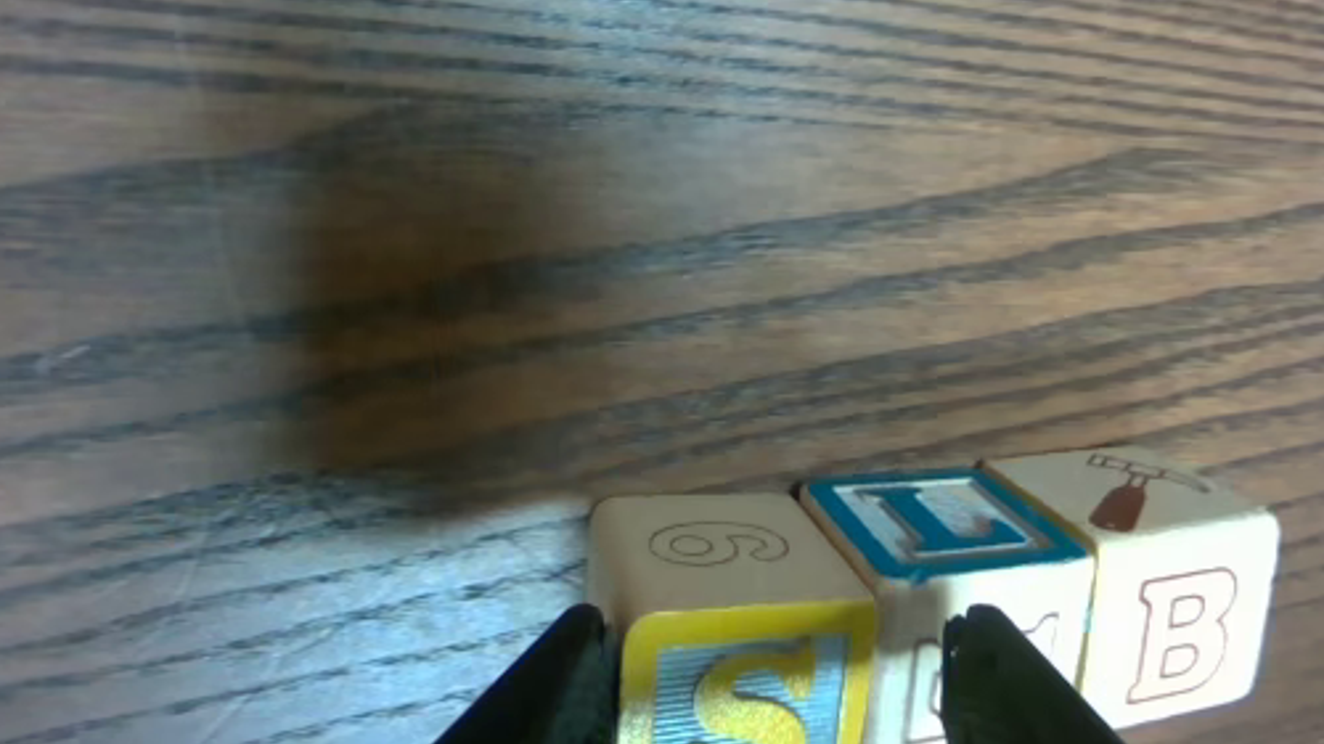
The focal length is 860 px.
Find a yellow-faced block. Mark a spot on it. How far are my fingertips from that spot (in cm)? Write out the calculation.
Where the fingertips would meet: pixel (762, 653), depth ~ 9.5 cm
Yellow-faced block: pixel (724, 586), depth ~ 9.9 cm
Forward = object depth - fingertip depth = 9.9 - 9.5 = 0.4 cm
Right of the fingertips ~ -0.4 cm
Down from the fingertips ~ -0.6 cm
Total distance = sqrt(forward**2 + right**2 + down**2) = sqrt(0.4**2 + (-0.4)**2 + (-0.6)**2) = 0.8 cm
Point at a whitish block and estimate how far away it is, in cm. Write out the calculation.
Pixel: (1182, 541)
Opposite edges: (1111, 447), (1219, 703)
Apparent size = sqrt((1219 - 1111)**2 + (703 - 447)**2) = 278 px
True size ~ 3.9 cm
Depth = focal length * true size / apparent size = 860 * 3.9 / 278 = 12.1 cm
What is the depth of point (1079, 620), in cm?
11.0
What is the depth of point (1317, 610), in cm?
16.9
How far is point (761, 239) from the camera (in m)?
0.115
